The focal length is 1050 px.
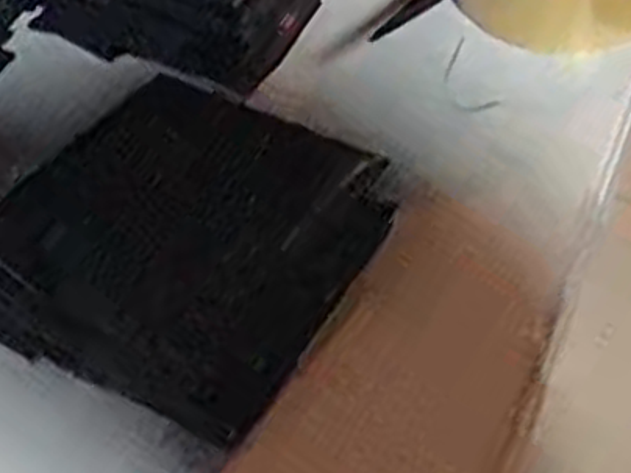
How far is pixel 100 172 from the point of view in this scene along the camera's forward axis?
0.471 m

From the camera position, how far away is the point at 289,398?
1.522 ft

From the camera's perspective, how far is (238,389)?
46.2 centimetres

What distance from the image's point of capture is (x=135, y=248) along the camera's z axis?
0.472 meters

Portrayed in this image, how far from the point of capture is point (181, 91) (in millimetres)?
470

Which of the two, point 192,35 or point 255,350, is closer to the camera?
point 255,350

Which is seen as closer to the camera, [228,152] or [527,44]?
[228,152]

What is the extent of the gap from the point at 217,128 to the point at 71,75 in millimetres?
145

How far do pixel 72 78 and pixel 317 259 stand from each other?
0.197 metres

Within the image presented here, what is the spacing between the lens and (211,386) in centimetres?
46.0

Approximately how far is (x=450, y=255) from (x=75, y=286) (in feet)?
0.543

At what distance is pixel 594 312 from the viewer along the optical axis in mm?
1435

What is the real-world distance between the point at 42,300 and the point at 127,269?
37 millimetres

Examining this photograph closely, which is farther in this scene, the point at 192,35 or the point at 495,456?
the point at 192,35

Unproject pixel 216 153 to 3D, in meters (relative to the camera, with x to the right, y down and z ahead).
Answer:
(-0.044, -0.037, 0.471)

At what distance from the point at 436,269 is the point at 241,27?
174 millimetres

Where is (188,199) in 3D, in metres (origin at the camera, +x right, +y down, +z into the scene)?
(-0.056, -0.017, 0.472)

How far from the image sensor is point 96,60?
22.56 inches

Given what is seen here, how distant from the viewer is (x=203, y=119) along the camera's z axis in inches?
18.51

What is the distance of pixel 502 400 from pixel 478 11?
21.8 centimetres

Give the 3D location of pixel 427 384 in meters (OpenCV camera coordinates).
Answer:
(0.050, 0.066, 0.467)
